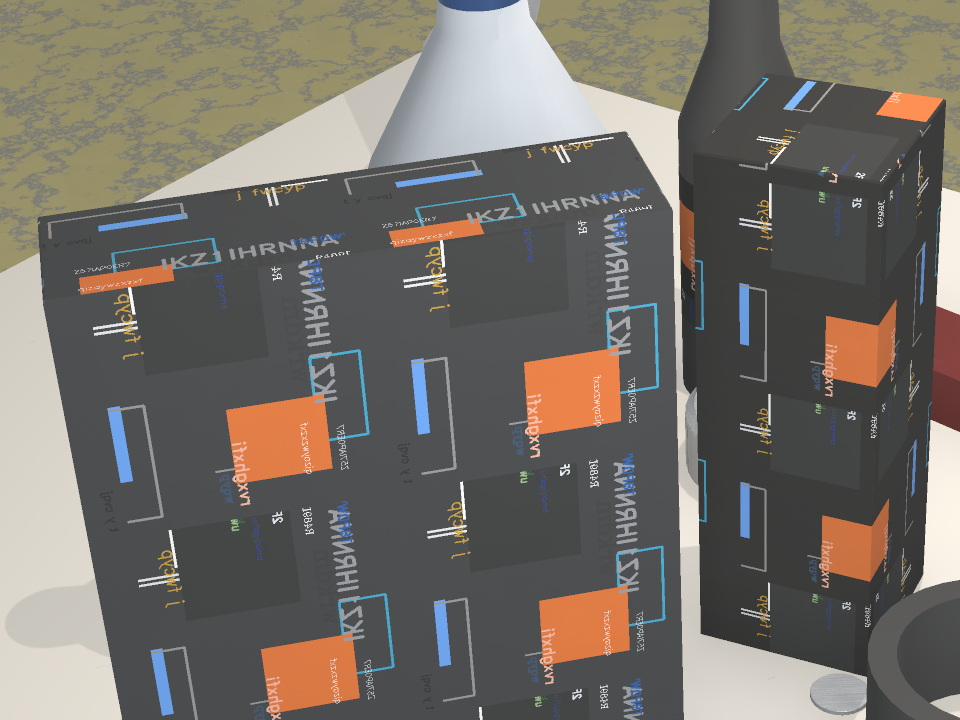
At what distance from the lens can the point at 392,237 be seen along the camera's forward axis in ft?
2.215

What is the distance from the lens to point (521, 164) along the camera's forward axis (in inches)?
27.99

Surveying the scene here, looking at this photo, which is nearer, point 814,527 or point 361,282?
point 361,282

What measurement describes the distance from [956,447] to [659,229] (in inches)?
15.56

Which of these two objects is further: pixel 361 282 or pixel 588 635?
pixel 588 635

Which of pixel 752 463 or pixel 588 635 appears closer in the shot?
pixel 588 635

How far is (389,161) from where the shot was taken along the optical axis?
77.7 cm

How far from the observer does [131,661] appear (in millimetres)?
727

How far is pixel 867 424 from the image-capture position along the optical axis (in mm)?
839

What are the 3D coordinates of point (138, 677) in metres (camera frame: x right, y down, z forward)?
(-0.110, 0.103, 0.730)

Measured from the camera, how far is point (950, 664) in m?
0.880

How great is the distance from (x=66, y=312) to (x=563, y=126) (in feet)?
0.636

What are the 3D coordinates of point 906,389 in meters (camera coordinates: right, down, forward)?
(0.164, 0.011, 0.869)

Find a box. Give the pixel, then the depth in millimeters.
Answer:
(815, 362), 836 millimeters

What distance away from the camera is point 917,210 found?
2.733 feet

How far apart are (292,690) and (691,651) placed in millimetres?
231

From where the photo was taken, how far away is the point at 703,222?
0.828m

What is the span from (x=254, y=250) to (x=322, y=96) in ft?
7.588
